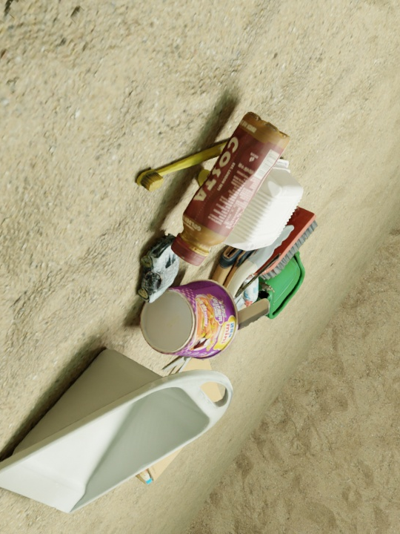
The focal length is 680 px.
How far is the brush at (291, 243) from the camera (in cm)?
116.1
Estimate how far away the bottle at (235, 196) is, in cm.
74.7
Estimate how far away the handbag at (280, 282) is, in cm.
132.4
